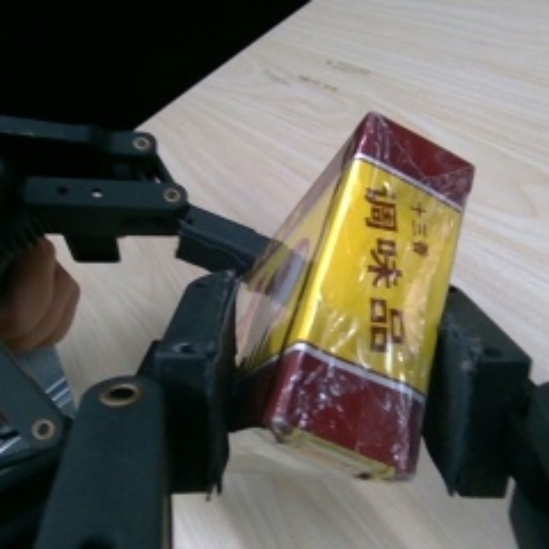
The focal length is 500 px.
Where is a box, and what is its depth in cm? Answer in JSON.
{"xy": [348, 280], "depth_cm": 8.0}
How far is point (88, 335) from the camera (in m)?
0.30
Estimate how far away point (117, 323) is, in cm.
30.0
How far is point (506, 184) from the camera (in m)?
0.25
